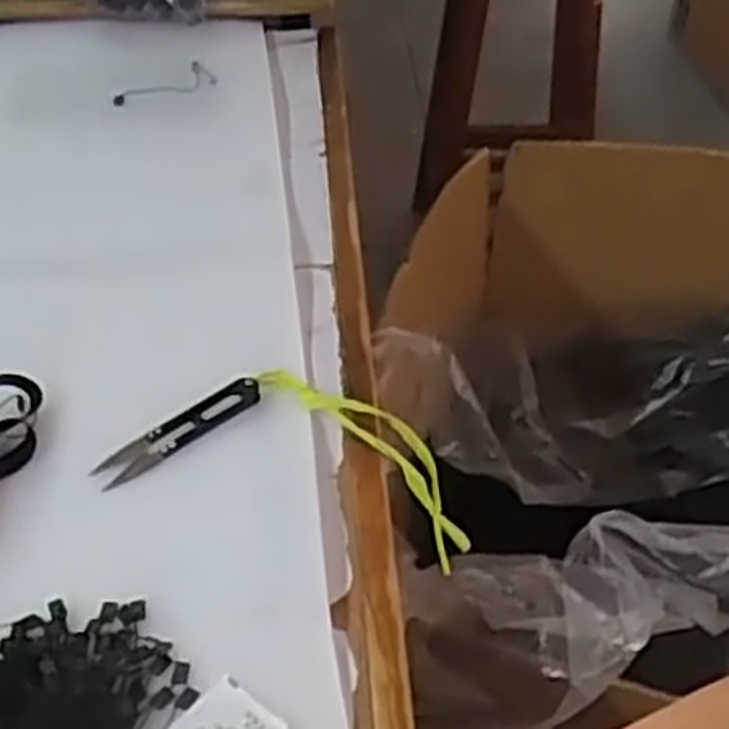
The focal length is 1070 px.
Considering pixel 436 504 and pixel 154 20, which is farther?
pixel 154 20

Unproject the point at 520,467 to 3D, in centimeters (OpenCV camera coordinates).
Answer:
(15.5, 10.2, 106.9)

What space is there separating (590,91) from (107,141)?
105.0 centimetres

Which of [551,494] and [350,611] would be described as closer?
[350,611]

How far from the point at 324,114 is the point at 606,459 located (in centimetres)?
53.4

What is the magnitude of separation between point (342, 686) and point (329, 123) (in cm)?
49.6

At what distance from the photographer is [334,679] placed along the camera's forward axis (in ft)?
1.597

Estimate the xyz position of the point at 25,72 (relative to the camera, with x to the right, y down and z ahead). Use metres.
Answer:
(-0.261, -0.225, 0.805)

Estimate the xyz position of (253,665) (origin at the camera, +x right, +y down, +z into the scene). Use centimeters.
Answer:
(-5.0, 13.6, 48.4)

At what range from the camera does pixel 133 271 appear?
68.0 centimetres

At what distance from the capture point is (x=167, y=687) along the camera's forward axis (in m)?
0.473

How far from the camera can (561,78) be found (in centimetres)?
172.1

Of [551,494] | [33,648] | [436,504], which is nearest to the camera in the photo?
[33,648]

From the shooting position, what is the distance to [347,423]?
23.55 inches

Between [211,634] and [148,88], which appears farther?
[148,88]

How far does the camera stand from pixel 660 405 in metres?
1.156

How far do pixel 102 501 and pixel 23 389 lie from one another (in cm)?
8.8

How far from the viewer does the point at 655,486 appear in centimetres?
117.6

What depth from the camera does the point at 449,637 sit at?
27.08 inches

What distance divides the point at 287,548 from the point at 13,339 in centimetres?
23.6

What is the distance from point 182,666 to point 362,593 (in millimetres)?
93

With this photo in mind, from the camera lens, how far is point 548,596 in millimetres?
692

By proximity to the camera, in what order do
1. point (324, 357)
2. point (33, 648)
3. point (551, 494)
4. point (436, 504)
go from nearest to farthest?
point (33, 648), point (436, 504), point (324, 357), point (551, 494)
